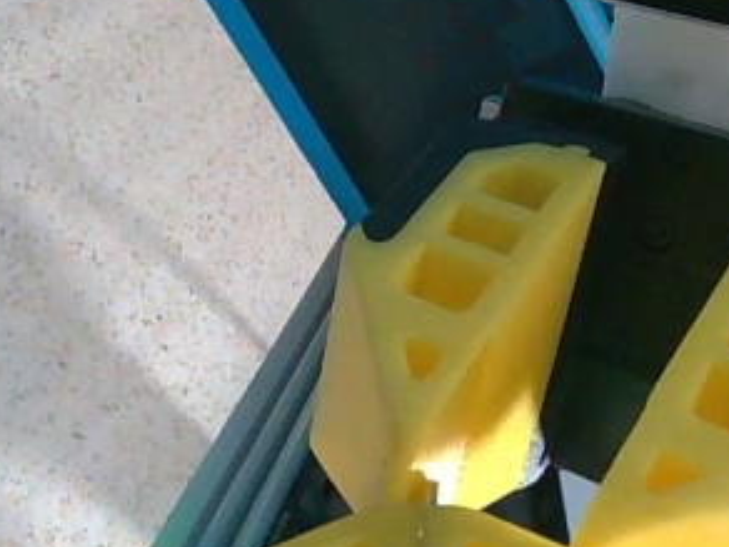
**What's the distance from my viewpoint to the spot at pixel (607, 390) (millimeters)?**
173

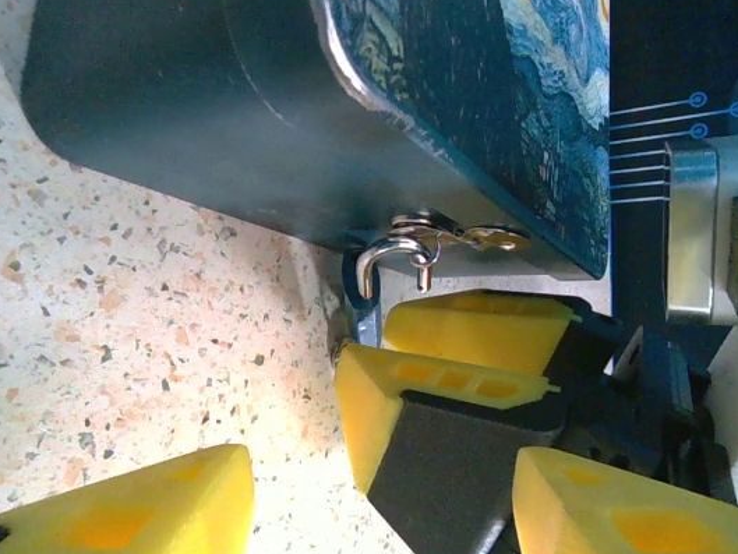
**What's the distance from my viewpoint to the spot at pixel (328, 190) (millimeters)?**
112

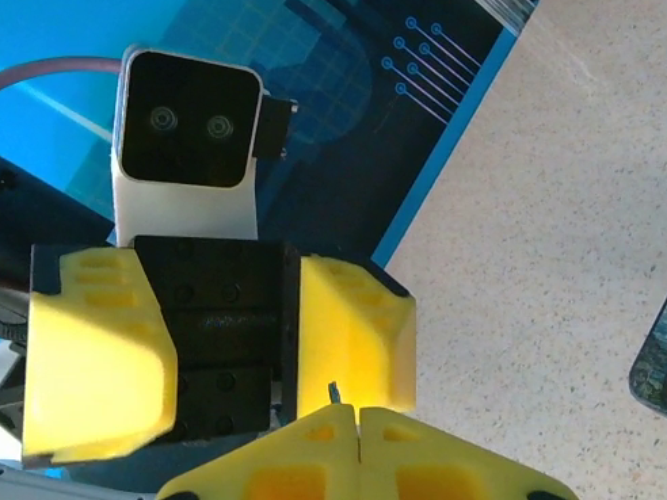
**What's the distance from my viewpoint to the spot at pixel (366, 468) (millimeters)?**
70

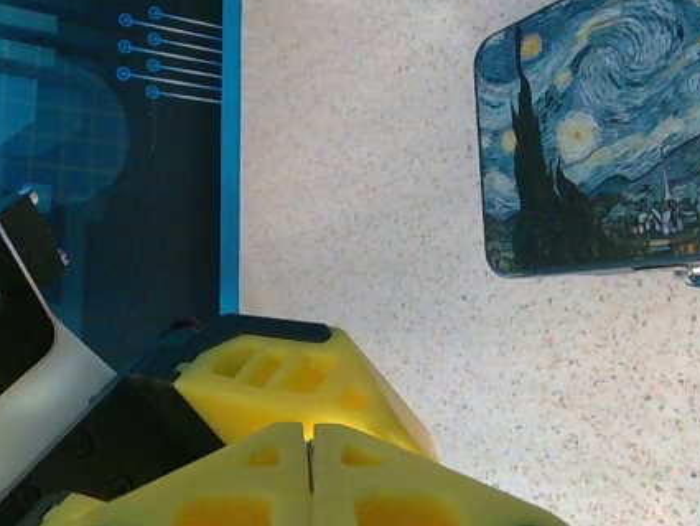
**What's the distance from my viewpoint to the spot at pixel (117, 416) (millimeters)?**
158

